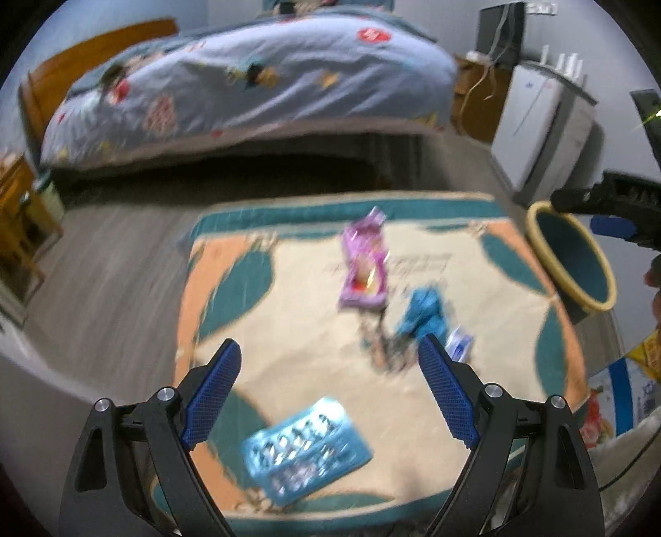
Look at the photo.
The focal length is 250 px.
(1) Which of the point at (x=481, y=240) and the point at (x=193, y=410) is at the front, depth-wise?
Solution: The point at (x=193, y=410)
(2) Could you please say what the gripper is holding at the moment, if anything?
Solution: The gripper is open and isn't holding anything.
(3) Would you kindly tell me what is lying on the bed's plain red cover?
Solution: The cover is pale blue and patterned, not plain red.
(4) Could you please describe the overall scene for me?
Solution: This is a bedroom seen from above a low surface with a cream, orange and green leaf-patterned covering, where a few small packets and a crumpled blue item are lying. Behind it is a wooden bed with a floral cover, and to the right are a pale boxy unit and a bin with a yellow rim. Two dark gripper fingers with blue pads reach in from the bottom.
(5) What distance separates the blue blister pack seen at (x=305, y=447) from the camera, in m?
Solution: 0.177 meters
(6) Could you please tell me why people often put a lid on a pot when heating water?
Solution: A lid keeps heat and steam in, so the water boils faster and uses less energy.
